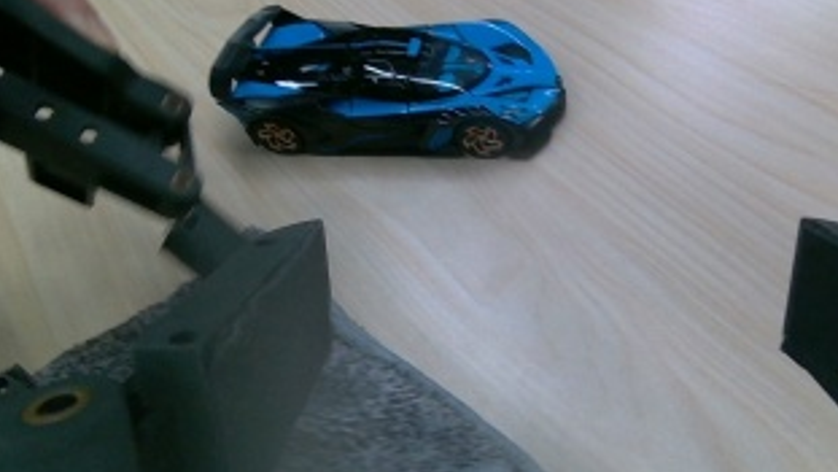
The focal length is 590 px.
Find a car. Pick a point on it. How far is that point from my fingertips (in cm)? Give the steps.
Where the fingertips would meet: pixel (552, 249), depth ≈ 11.2 cm
Car: pixel (332, 87), depth ≈ 24.6 cm
Forward = object depth − fingertip depth = 24.6 − 11.2 = 13.4 cm
Right of the fingertips ≈ -8.1 cm
Down from the fingertips ≈ -6.0 cm
Straight-line distance = √(forward² + right² + down²) = √(13.4² + (-8.1)² + (-6.0)²) = 16.8 cm
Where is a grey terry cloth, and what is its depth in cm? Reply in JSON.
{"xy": [416, 467], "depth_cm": 16.1}
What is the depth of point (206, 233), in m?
0.147
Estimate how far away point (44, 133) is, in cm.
13.6
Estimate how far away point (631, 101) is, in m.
0.267
